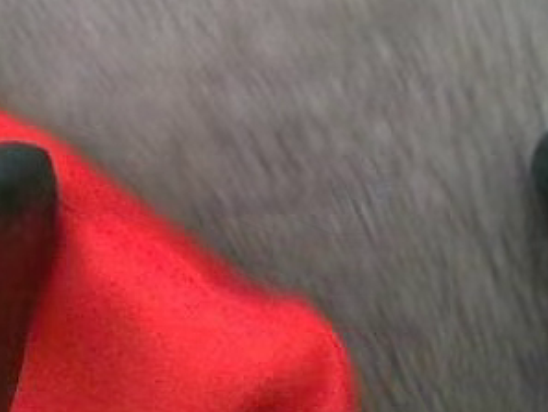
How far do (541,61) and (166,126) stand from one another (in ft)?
0.182

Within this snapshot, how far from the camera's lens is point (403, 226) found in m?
0.108

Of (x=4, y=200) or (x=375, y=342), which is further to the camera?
(x=375, y=342)

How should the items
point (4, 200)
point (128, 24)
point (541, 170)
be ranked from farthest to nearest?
point (128, 24)
point (541, 170)
point (4, 200)

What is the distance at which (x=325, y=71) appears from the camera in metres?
0.112

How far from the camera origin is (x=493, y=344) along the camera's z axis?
4.24 inches

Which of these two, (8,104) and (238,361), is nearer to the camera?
(238,361)

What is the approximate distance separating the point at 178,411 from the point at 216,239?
2.7 centimetres

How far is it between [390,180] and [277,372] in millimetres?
31

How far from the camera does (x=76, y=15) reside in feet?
0.407

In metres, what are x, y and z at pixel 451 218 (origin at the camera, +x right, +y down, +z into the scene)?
(0.024, 0.002, 0.107)

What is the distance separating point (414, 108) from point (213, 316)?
4.1 centimetres

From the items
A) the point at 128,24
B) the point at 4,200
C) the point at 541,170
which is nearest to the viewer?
the point at 4,200

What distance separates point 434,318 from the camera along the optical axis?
109 mm

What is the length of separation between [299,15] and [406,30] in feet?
0.053

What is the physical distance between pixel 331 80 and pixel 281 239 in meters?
0.025

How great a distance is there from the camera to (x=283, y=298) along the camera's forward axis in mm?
113

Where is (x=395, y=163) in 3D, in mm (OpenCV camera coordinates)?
(17, -6, 109)

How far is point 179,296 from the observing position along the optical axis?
0.339 ft

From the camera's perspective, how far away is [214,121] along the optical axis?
11.5cm

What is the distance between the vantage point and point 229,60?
11.5 cm

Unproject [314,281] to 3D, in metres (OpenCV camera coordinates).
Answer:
(0.006, 0.011, 0.112)

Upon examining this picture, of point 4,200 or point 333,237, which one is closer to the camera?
point 4,200
